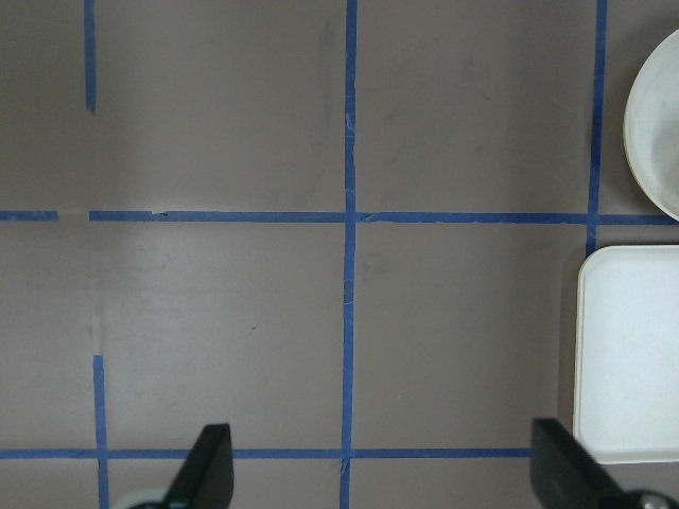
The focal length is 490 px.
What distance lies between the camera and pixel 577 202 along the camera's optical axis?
1.578 ft

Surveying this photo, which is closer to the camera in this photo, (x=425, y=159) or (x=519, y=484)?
(x=425, y=159)

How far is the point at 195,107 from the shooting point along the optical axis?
465mm

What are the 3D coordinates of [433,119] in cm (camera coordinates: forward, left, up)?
(47.0, -8.4, 12.7)

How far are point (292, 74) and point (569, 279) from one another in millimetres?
336

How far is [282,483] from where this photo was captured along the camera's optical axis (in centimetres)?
50.1

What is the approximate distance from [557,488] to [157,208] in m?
0.431

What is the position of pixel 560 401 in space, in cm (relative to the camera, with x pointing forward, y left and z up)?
(49.9, -21.9, -15.3)

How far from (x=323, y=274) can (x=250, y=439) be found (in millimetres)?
184

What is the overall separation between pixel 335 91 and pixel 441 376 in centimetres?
30.0

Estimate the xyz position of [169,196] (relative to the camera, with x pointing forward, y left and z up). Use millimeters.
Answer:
(472, 170, 52)

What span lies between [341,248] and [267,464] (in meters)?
0.233

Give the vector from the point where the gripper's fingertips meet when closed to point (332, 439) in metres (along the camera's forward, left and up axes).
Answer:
(0.338, 0.024, -0.131)

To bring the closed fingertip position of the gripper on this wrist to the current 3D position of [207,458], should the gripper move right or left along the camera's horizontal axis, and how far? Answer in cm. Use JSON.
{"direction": "left", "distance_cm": 4.6}

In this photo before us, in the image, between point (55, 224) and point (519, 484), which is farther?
point (519, 484)

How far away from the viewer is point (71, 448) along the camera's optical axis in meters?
0.493

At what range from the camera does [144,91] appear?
462 mm

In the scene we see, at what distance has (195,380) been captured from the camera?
489 mm

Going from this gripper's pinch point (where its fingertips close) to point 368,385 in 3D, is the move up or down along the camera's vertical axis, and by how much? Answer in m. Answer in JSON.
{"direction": "down", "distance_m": 0.075}

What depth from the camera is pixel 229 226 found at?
476 mm

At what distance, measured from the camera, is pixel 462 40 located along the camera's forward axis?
46.4 centimetres

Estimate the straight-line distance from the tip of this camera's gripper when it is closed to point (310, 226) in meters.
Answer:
0.332

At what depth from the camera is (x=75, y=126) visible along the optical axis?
46.4cm

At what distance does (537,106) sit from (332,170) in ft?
0.677
